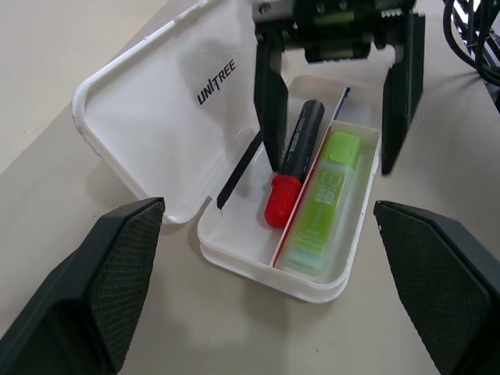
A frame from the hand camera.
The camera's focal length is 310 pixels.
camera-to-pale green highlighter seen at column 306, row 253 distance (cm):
17
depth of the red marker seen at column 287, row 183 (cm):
20
